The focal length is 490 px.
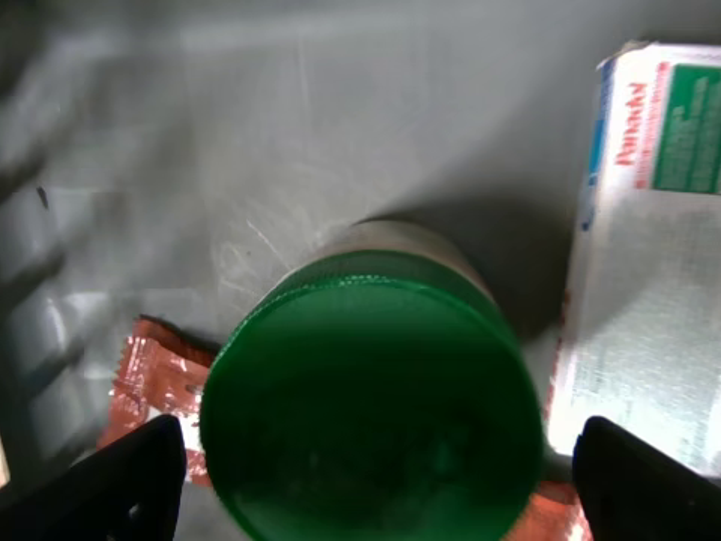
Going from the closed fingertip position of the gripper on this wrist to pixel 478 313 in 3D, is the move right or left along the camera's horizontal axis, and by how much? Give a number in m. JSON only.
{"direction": "right", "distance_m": 0.018}

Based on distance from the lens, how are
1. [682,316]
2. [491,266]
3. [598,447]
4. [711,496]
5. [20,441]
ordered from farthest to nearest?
[20,441], [491,266], [682,316], [598,447], [711,496]

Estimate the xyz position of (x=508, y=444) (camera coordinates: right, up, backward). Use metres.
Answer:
(0.027, -0.032, -0.088)

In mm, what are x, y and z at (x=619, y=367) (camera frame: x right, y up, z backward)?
(79, -29, -145)

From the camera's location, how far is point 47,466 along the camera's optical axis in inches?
7.54

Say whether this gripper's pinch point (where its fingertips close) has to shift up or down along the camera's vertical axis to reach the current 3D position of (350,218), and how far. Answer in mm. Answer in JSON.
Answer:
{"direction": "up", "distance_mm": 51}

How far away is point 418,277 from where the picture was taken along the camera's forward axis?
8.8cm

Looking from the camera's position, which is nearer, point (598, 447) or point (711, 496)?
point (711, 496)

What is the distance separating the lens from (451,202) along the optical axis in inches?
6.34

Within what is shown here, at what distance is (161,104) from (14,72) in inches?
1.94

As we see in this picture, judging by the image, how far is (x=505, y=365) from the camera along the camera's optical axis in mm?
85

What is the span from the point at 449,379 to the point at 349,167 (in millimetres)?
95

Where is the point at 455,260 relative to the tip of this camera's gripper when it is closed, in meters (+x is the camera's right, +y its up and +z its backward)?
(0.024, 0.037, -0.036)

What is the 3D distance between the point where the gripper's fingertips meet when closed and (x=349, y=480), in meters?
0.008

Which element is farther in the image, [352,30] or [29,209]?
[29,209]

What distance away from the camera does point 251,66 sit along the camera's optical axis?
0.523 ft

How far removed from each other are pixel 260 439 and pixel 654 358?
0.118 m

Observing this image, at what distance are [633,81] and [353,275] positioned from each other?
0.330ft

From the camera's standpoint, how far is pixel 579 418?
15.2cm

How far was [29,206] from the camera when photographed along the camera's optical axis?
176 mm

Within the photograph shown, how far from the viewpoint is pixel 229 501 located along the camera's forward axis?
0.310 feet

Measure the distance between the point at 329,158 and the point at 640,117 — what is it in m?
0.093

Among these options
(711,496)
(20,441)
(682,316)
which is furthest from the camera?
(20,441)

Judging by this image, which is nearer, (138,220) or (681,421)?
(681,421)

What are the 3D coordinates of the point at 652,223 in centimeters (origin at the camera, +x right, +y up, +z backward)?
(8.3, 1.4, -13.6)

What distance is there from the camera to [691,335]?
0.139 m

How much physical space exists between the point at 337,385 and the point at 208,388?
2.4 centimetres
